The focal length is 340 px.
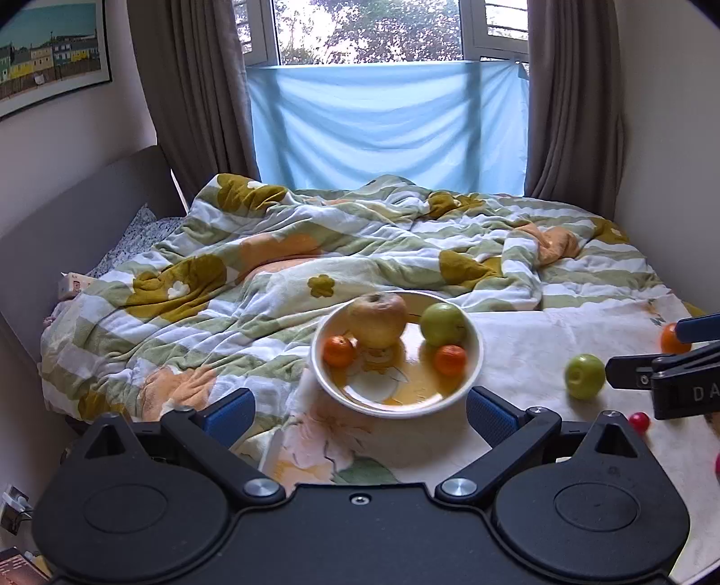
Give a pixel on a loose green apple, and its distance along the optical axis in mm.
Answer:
(584, 376), 299 mm

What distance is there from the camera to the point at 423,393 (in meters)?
0.346

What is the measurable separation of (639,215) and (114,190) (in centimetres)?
208.3

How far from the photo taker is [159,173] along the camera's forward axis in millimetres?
1248

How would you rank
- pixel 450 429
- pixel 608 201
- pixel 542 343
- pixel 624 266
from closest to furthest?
pixel 450 429
pixel 542 343
pixel 624 266
pixel 608 201

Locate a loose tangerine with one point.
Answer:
(672, 339)

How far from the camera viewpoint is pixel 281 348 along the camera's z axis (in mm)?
694

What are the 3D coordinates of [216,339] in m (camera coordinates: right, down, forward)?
(-0.332, 0.059, 0.724)

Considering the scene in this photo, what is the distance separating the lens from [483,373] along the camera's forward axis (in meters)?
0.366

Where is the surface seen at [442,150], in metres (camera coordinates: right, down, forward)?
(0.375, -0.753, 1.378)

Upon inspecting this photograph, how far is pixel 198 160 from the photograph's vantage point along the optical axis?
128.0 cm

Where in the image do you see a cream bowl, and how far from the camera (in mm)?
(473,365), 343 mm

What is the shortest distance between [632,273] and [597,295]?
0.207 m

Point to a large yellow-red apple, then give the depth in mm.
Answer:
(377, 318), 368 mm

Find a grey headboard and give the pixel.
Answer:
(81, 216)

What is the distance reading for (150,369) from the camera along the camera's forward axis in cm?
65.9

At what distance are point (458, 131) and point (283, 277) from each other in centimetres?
109.8

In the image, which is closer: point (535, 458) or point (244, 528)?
point (244, 528)

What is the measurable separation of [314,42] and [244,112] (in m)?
0.464

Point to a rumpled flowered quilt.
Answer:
[315, 243]

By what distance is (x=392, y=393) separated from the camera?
0.351m

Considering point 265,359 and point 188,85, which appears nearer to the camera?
point 265,359

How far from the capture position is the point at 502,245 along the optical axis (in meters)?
0.893
